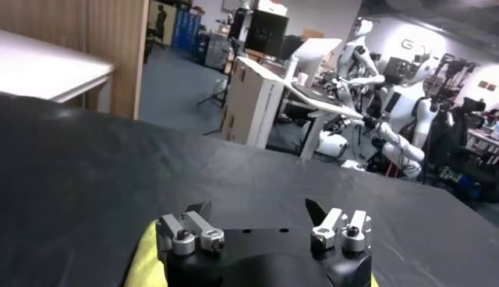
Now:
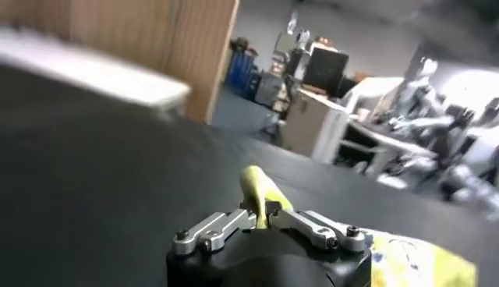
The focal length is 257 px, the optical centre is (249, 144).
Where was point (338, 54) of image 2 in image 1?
[278, 17]
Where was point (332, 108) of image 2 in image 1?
[267, 78]
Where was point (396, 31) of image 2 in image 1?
out of view
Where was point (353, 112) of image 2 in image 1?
[294, 76]
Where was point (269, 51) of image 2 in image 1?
[216, 9]
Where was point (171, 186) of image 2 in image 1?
[56, 206]
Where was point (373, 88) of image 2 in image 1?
[313, 51]
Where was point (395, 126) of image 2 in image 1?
[337, 85]
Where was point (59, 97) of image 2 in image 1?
out of view
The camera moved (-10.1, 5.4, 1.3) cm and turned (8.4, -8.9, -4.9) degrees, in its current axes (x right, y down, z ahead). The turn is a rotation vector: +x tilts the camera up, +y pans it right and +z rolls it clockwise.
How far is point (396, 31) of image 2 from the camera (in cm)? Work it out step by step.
Match in image 1: out of view, so can't triangulate
Estimated depth ~ 632.1 cm
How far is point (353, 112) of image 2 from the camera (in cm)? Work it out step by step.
Match in image 1: (294, 76)
Lens distortion: small
Without the rotation = (294, 76) rotated by (-8.4, 8.9, 4.9) degrees = (339, 119)
Parallax in x = 339 - 353 = -14 px
Pixels from centre = 339 - 249 = 90 px
Depth = (focal length * move right - pixels from centre * move ahead) / parallax = (257 * (-10.1) - 90 * 1.3) / (-14) = (-2595.7 - 117) / (-14) = -2712.7 / (-14) = 193.8 cm
